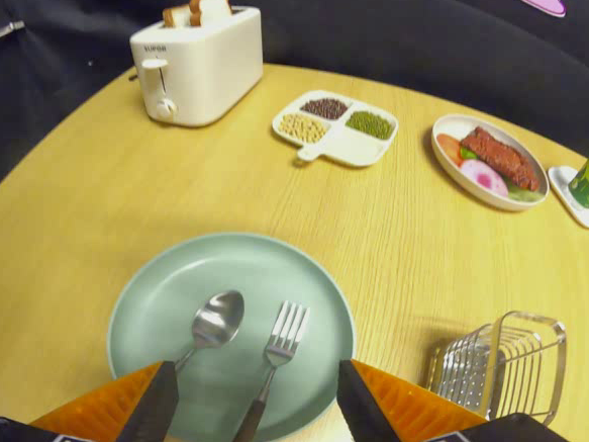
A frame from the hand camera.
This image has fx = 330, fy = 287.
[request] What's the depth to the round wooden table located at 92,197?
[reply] 0.346 meters
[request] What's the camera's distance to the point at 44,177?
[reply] 0.366 meters
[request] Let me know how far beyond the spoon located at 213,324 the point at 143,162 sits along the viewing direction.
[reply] 0.143 meters
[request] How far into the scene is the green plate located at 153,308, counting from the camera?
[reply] 0.251 meters
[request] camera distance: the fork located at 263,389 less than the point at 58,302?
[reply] yes
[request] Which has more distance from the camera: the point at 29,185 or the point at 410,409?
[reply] the point at 29,185
